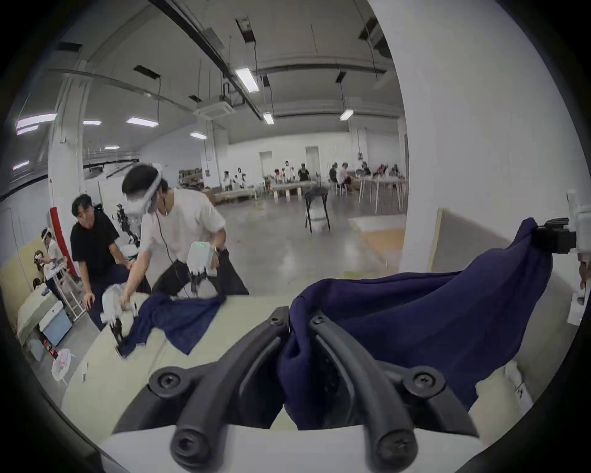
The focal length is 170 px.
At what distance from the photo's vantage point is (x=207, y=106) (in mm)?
3534

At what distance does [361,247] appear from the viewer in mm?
2357

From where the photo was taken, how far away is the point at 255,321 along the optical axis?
0.67 m

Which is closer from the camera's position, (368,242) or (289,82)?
(368,242)

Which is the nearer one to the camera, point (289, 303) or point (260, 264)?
point (289, 303)

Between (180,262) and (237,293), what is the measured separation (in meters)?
0.44

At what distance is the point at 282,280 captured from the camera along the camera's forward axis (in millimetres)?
1860

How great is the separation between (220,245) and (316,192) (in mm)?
2011

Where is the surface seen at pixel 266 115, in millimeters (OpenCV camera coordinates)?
(-1184, -4863, 5857)

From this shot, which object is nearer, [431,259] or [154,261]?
[431,259]

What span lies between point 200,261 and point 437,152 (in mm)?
1402

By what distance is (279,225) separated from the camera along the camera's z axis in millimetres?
3600

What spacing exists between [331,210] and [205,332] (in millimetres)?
4158

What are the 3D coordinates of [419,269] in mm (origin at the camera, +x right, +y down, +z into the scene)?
(931, 245, 1098)

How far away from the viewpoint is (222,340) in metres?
0.57

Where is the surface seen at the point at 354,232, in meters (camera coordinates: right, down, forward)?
(1.014, -0.089, 2.901)

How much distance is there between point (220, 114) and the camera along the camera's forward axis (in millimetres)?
4298

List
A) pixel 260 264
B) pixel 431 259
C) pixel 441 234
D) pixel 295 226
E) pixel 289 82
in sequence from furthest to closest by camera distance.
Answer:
pixel 289 82 > pixel 295 226 > pixel 260 264 > pixel 431 259 > pixel 441 234

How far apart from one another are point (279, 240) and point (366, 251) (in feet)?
4.49

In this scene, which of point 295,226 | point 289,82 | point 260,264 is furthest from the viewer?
point 289,82

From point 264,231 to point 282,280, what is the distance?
1645 millimetres

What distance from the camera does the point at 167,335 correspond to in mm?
545

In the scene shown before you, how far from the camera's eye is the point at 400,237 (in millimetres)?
2310
